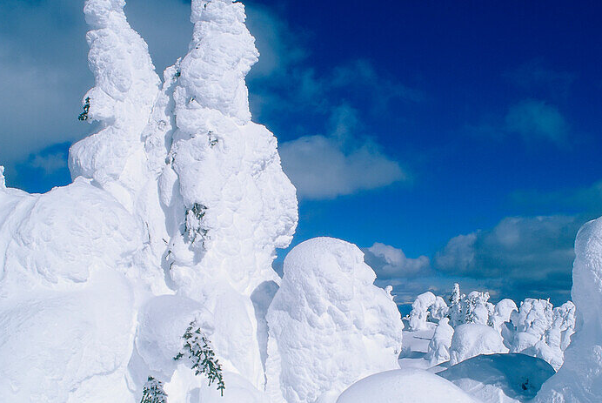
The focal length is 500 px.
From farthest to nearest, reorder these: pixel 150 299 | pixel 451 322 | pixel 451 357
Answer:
pixel 451 322
pixel 451 357
pixel 150 299

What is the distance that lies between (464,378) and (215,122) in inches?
429

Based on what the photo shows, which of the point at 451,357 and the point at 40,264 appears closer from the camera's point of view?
the point at 40,264

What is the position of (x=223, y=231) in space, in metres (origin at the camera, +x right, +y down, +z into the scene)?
(-2.40, 0.96, 15.40)

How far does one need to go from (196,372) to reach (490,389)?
26.7 feet

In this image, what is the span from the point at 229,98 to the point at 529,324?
40758mm

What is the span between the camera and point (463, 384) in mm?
14172

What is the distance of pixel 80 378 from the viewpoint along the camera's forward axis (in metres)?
9.96

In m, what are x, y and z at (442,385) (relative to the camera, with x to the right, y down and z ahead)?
(3.03, 3.94, 10.39)

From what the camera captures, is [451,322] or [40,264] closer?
[40,264]

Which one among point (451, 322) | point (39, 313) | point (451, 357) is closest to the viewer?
point (39, 313)

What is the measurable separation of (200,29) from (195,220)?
6.20 metres

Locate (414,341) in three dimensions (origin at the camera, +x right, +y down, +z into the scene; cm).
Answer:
(1175, 1452, 5056)

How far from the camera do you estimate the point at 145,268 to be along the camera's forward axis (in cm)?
1509

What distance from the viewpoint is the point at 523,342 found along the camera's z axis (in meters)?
30.0

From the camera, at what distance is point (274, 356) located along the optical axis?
48.1ft

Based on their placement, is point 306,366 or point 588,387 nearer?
point 588,387

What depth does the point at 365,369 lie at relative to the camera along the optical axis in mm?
14327

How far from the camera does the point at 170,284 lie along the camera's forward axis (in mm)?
14991

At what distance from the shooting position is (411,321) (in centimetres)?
6330

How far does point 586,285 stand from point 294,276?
7379mm

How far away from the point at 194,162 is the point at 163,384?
22.0 ft

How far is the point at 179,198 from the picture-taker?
1566 centimetres
